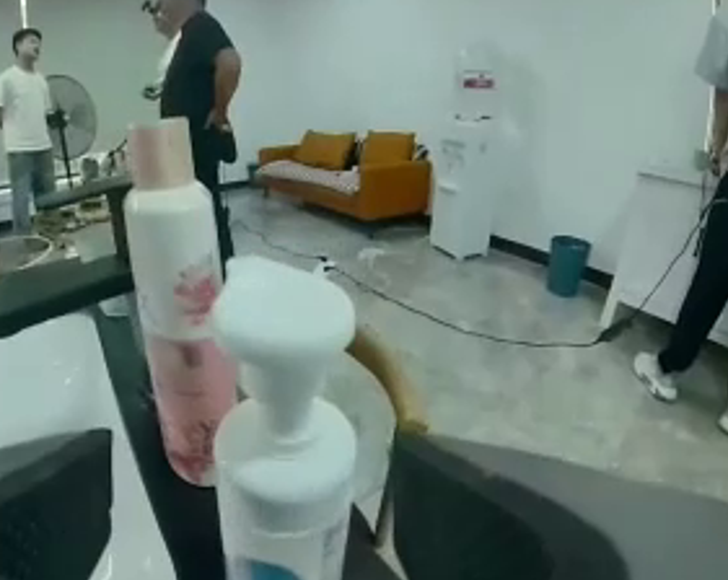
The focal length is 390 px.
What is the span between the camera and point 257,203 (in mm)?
3645

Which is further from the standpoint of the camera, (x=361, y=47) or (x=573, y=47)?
(x=361, y=47)

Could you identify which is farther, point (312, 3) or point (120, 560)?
point (312, 3)

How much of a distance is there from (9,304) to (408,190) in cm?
291.3

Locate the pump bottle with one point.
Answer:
[283, 459]

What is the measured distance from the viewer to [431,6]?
8.075 ft

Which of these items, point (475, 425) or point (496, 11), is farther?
point (496, 11)

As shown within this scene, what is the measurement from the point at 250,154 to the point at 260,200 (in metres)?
0.867

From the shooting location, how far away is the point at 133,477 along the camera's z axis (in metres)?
0.216

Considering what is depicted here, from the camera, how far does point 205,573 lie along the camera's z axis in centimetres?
17.6

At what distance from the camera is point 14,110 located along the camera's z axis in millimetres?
1820

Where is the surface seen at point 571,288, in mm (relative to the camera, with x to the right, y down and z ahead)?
(1102, 8, 2082)

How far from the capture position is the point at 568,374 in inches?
60.49

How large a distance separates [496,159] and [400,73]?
1121 mm

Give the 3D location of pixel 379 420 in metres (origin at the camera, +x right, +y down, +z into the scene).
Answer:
(0.061, 0.426, 1.287)

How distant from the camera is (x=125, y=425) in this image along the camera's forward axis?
0.252 meters

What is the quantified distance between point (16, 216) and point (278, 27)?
3.338 meters

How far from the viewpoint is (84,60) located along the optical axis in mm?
2795
